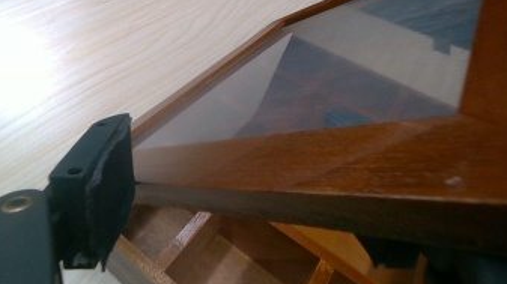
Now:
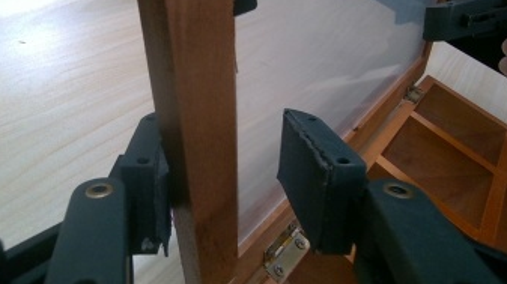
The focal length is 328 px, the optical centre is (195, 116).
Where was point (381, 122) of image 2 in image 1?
[223, 72]
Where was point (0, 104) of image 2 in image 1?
out of view
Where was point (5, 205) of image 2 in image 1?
out of view
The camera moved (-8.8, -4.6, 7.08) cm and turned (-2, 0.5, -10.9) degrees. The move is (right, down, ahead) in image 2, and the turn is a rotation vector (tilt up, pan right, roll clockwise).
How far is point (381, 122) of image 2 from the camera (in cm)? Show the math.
Same point in image 1: (223, 72)
Lens distortion: small
With the camera's turn undone = (223, 72) rotated by (2, -0.5, 10.9) degrees = (229, 66)
Parallax in x = 229 - 381 = -152 px
Pixels from centre = 229 - 195 = 34 px
Depth = (focal length × move right - pixels from centre × move ahead) / parallax = (328 × (-8.8) - 34 × 7.08) / (-152) = (-2886.4 - 240.72) / (-152) = -3127.12 / (-152) = 20.6 cm
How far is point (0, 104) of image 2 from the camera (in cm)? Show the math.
Same point in image 1: out of view, so can't triangulate
Depth ≈ 20.6 cm
